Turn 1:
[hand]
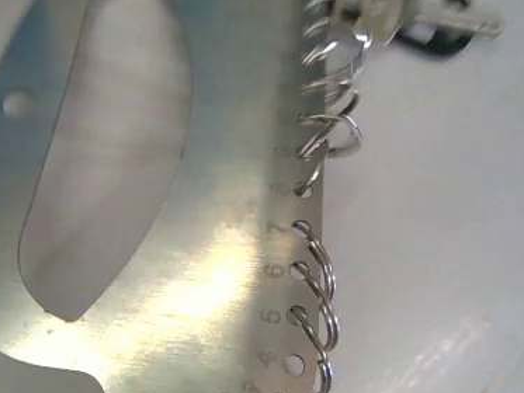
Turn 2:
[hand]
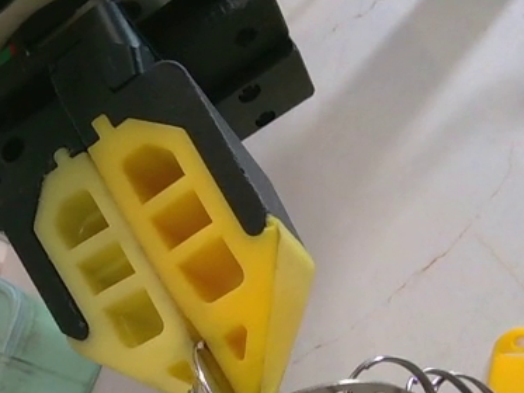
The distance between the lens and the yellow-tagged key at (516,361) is 224 mm.
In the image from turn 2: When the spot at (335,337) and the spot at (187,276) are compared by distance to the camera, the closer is the spot at (187,276).
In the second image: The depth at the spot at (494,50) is 336 mm.
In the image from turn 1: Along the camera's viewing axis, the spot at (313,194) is 159 mm out.
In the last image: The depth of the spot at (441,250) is 288 mm.
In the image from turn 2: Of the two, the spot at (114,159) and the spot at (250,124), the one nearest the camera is the spot at (114,159).
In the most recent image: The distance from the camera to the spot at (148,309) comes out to 113 mm.
